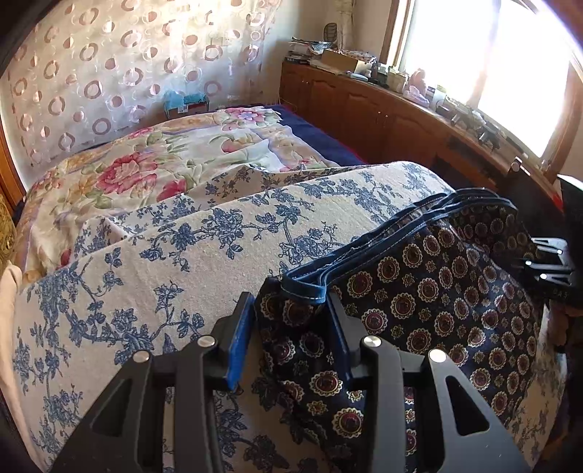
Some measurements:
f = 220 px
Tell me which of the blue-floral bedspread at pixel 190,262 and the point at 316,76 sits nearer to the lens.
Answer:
the blue-floral bedspread at pixel 190,262
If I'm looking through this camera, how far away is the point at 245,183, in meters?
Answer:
around 0.457 meters
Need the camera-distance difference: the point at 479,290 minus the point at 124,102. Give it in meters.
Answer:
around -0.883 meters
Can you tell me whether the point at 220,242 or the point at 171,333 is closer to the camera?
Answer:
the point at 171,333
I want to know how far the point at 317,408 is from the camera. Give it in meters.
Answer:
around 0.082 meters
